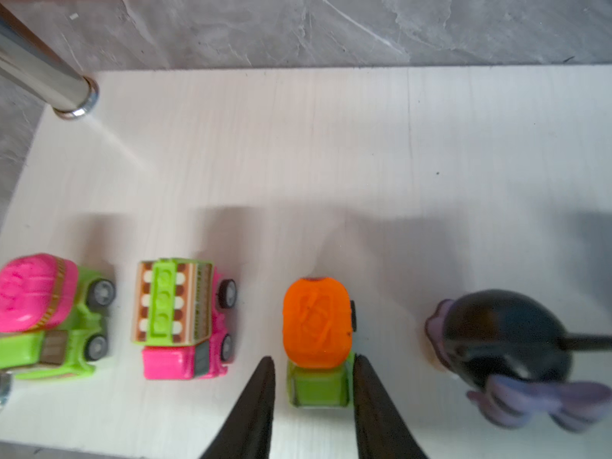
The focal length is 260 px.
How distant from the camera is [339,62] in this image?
23.6 cm

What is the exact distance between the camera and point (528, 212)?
0.410 ft

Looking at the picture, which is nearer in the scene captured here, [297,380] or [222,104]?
[297,380]

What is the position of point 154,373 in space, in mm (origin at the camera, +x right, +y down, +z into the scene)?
(-57, 50, 100)

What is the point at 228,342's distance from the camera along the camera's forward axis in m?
0.121

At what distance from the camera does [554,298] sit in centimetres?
11.5

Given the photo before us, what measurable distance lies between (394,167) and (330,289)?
3.12 inches

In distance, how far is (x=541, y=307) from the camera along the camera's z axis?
79 mm

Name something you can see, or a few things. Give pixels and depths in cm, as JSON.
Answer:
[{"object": "shelves", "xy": [352, 158], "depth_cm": 14.1}, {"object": "orange-topped truck", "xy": [318, 321], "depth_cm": 9.1}]

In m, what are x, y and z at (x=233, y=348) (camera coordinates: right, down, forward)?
(-0.034, 0.053, 0.125)

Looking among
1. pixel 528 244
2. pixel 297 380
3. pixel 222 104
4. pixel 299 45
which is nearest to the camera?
pixel 297 380

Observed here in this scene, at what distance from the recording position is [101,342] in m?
0.129

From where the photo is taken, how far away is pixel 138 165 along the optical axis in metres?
0.155

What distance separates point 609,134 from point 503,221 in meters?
0.075

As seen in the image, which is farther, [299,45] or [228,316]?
[299,45]

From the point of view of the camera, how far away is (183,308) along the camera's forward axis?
9.7cm

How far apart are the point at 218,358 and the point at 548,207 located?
0.170 m

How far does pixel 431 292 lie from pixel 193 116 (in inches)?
6.41
